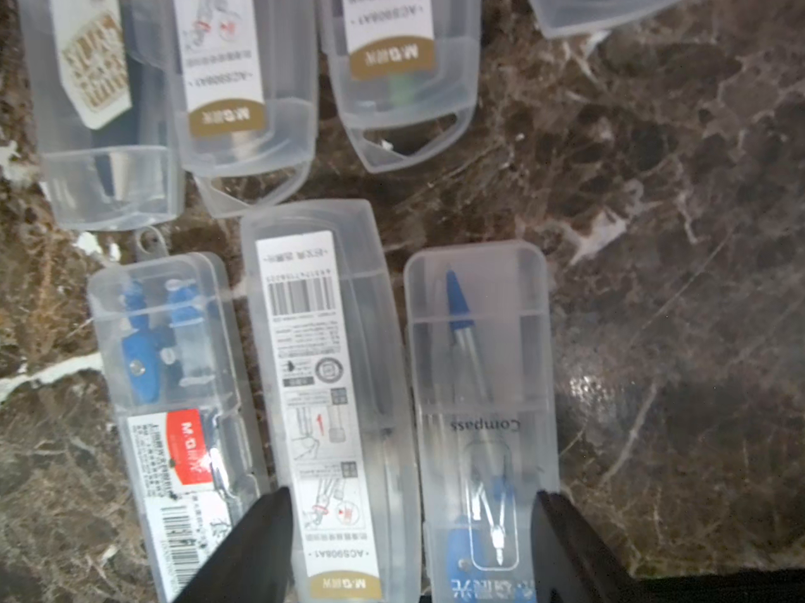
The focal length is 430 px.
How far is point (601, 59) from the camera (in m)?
0.128
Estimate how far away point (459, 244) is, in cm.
14.0
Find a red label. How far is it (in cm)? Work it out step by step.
Location: (183, 424)
Edges: (179, 410), (196, 483)
Apparent size = √((196 − 179)² + (483 − 410)²) = 75 px
Actual size ≈ 2.3 cm
Distance from the camera = focal length × actual size / apparent size = 430 × 2.3 / 75 = 13.2 cm
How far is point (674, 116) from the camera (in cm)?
12.7
